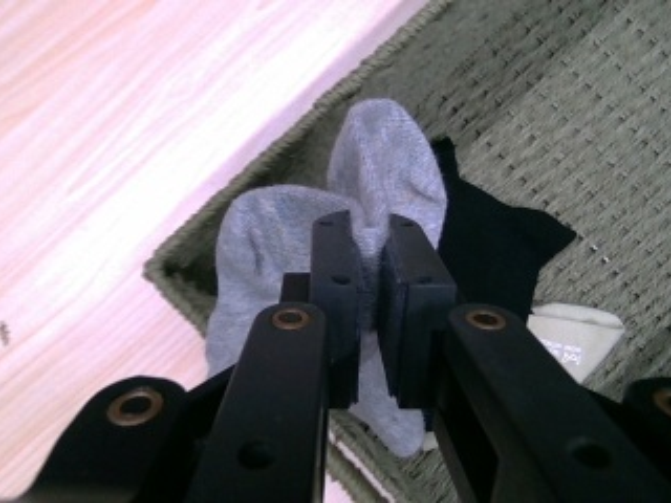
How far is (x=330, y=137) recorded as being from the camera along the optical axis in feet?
0.710

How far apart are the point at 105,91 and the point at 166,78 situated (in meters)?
0.043

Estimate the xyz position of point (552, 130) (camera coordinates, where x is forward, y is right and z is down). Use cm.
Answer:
(29.8, 14.2, -7.9)

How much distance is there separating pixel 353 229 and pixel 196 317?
90 millimetres

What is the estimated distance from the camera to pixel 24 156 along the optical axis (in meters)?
0.304

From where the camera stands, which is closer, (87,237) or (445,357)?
(445,357)

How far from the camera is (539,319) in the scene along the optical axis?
0.275m

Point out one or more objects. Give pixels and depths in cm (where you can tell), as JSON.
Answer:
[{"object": "cream sock", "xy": [573, 336], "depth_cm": 27.2}, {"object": "soft grey sock", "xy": [380, 166]}]

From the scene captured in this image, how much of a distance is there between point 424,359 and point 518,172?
24.3 cm

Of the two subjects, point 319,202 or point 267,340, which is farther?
point 319,202

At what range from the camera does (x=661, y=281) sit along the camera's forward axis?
289 millimetres

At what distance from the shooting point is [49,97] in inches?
12.11

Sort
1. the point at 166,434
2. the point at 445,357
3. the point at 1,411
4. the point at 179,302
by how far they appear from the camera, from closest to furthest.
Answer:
the point at 166,434
the point at 445,357
the point at 179,302
the point at 1,411

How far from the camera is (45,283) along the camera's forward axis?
0.974ft

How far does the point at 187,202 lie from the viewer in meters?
0.301

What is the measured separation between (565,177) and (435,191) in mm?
191

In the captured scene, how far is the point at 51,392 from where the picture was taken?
0.291 m

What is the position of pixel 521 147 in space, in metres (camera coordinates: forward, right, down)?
(0.296, 0.121, -0.068)
